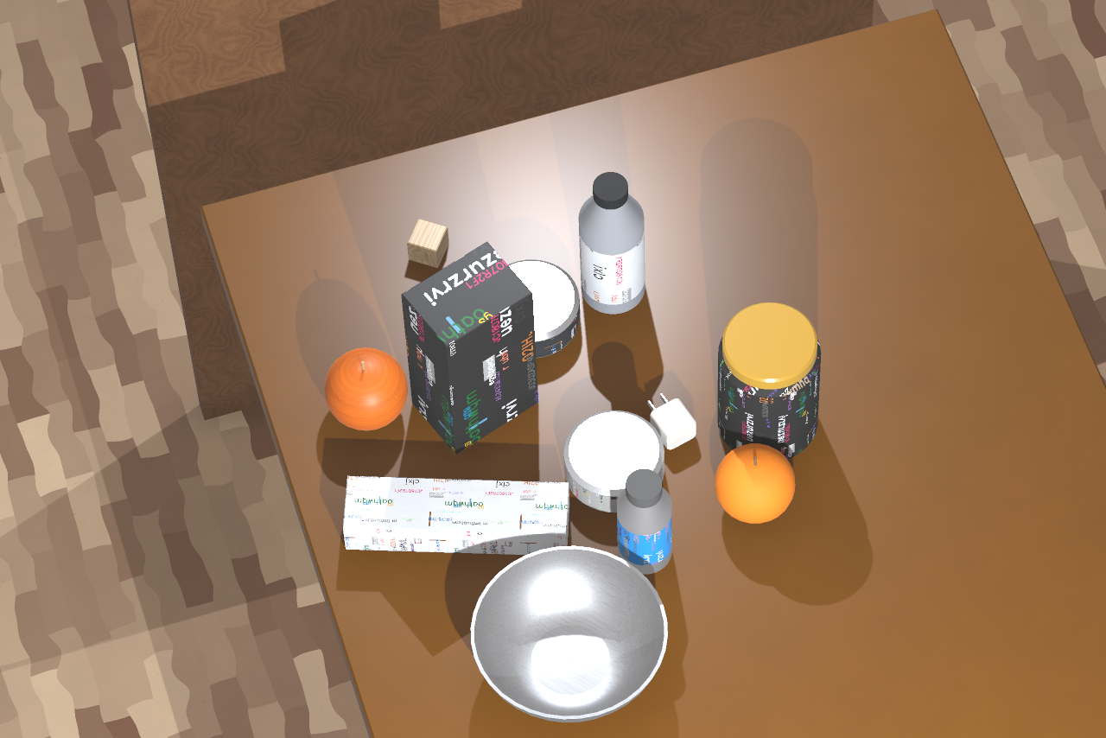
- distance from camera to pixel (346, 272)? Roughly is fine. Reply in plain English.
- Maybe 3.9 m.
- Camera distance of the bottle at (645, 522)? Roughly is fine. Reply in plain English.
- It's 3.6 m away.
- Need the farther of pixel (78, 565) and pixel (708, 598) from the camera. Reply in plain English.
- Pixel (78, 565) is farther.
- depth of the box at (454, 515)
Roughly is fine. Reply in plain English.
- It's about 3.7 m away.
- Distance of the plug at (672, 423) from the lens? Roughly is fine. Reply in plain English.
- 3.7 m from the camera.
